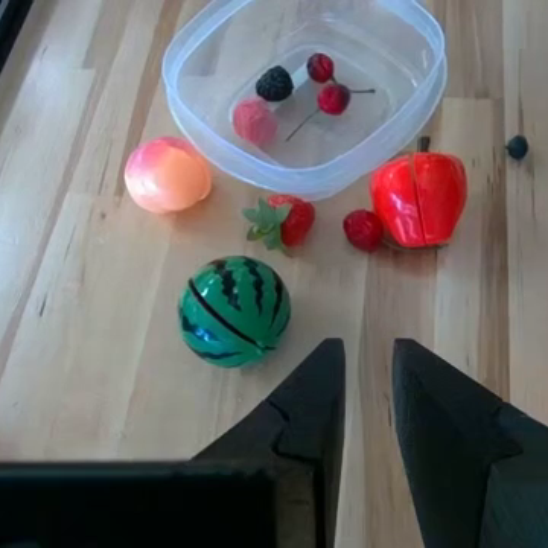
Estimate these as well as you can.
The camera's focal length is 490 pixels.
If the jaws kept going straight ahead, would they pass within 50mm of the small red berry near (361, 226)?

Yes.

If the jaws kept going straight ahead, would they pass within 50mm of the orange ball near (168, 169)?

No.

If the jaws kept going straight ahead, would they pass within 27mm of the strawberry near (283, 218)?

No.

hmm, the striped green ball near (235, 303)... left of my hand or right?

Left.

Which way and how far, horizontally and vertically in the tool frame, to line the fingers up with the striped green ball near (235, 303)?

6.0cm to the left; 4.2cm down.

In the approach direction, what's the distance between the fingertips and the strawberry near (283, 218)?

~20.2cm.

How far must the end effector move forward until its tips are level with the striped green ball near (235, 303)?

~13.5cm.

